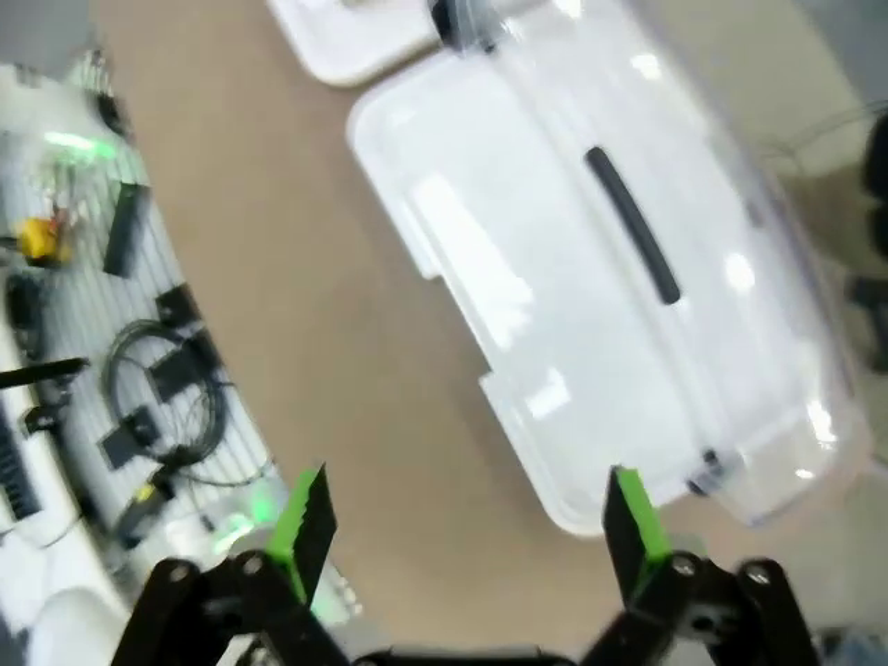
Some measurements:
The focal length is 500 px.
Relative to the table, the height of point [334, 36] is 1.5 cm.
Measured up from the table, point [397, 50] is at 2.6 cm.
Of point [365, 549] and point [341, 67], point [341, 67] is higher.
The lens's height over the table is 46.3 cm.
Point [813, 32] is 0.0 cm above the table.
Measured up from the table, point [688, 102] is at 1.6 cm.
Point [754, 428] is 1.8 cm above the table.
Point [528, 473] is 2.4 cm above the table.
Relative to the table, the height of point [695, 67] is 1.9 cm.
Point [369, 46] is 1.7 cm above the table.
